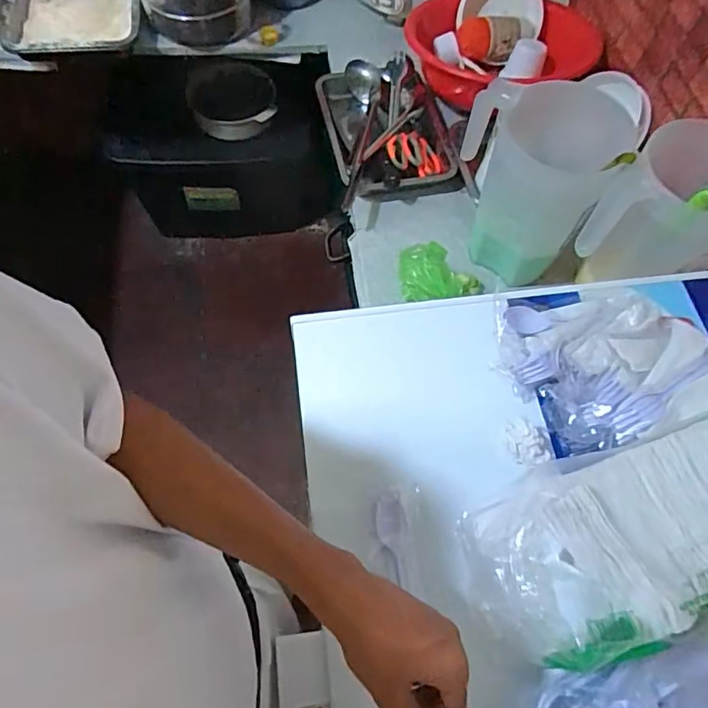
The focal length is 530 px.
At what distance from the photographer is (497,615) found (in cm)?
44.8

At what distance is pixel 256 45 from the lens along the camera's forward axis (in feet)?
3.721

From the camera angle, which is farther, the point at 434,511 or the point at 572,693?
the point at 434,511

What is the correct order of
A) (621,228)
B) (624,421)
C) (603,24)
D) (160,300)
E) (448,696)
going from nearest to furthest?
(448,696)
(624,421)
(621,228)
(603,24)
(160,300)

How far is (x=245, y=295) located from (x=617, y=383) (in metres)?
1.295

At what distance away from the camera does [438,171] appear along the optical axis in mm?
970

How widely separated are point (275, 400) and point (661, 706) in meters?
1.106

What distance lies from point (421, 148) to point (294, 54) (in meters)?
0.421

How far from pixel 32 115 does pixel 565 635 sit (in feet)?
4.907

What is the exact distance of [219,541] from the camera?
0.380 meters

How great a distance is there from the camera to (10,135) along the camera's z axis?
1308 mm

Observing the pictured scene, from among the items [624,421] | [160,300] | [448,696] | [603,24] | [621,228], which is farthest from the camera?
[160,300]

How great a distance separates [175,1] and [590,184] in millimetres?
867

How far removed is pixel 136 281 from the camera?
1.692m

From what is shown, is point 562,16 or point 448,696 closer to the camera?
point 448,696

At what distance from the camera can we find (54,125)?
52.12 inches

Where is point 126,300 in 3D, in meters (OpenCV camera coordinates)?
(-0.713, -0.167, 1.670)

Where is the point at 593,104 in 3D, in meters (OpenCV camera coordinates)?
(0.316, -0.330, 0.704)

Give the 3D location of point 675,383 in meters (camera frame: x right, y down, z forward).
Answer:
(0.324, 0.029, 0.537)

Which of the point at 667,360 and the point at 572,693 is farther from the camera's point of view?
the point at 667,360

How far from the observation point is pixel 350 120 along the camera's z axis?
41.44 inches

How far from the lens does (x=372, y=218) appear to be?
0.929 m

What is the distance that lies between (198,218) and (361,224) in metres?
0.899
